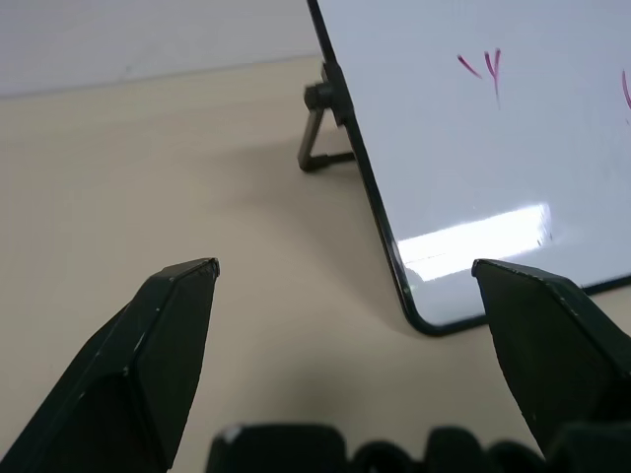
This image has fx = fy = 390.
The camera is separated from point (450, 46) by 8.0in.
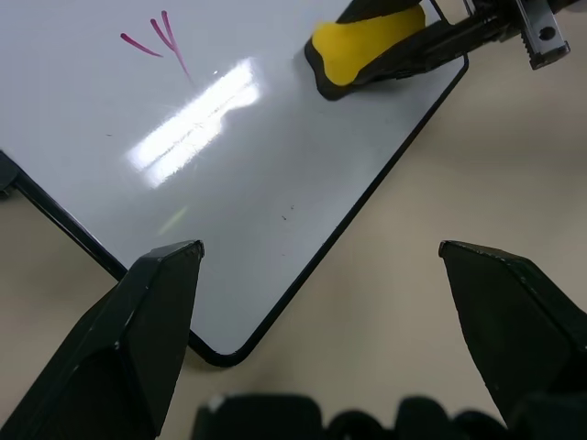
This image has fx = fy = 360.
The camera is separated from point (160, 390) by 2.8in.
